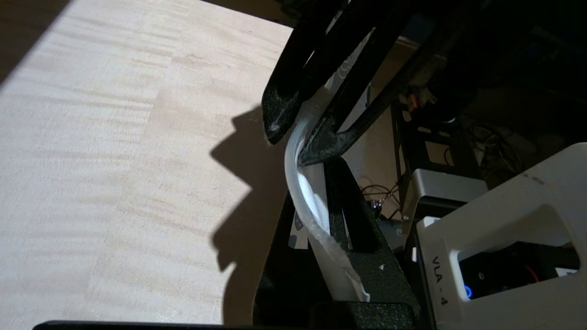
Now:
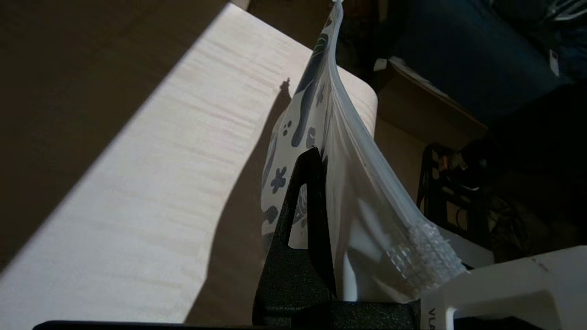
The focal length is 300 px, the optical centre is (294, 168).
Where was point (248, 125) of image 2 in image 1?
[143, 106]
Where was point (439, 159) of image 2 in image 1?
[407, 100]
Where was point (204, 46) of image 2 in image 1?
[67, 25]
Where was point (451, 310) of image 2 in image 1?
[454, 253]
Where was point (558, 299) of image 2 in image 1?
[561, 210]
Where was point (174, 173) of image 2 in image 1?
[40, 190]
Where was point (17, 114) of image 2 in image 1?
out of view
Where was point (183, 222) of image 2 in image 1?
[60, 250]
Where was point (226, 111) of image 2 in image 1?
[109, 96]
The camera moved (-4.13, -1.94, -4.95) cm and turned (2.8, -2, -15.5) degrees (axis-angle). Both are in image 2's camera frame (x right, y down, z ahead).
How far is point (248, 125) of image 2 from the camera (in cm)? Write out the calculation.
Match in image 1: (143, 106)
Lens distortion: small
Without the rotation = (143, 106) rotated by (-2.8, 2, 15.5) degrees = (177, 86)
Parallax in x = 177 − 248 = -71 px
Pixels from centre = 177 − 294 = -117 px
Depth = (focal length × move right − pixels from centre × move ahead) ÷ parallax = (300 × (-4.13) − (-117) × (-4.95)) ÷ (-71) = (-1239 − 579.15) ÷ (-71) = -1818.15 ÷ (-71) = 25.6 cm
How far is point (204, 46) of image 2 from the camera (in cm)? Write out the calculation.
Match in image 1: (67, 25)
Lens distortion: small
Without the rotation = (67, 25) rotated by (-2.8, 2, 15.5) degrees = (130, -6)
Parallax in x = 130 − 204 = -74 px
Pixels from centre = 130 − 294 = -164 px
Depth = (focal length × move right − pixels from centre × move ahead) ÷ parallax = (300 × (-4.13) − (-164) × (-4.95)) ÷ (-74) = (-1239 − 811.8) ÷ (-74) = -2050.8 ÷ (-74) = 27.7 cm
